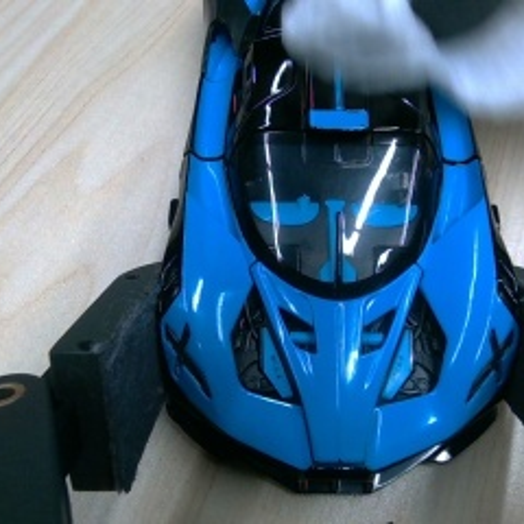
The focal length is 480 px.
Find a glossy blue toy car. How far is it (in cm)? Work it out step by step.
Pixel: (337, 322)
Edge pixels: (309, 489), (373, 97)
Apparent size = sqrt((373 - 309)**2 + (489 - 97)**2) = 397 px
Physical size ~ 6.9 cm
Depth = focal length * physical size / apparent size = 480 * 6.9 / 397 = 8.3 cm
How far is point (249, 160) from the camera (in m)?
0.088
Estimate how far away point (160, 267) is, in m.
0.088
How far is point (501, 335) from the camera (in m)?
0.079
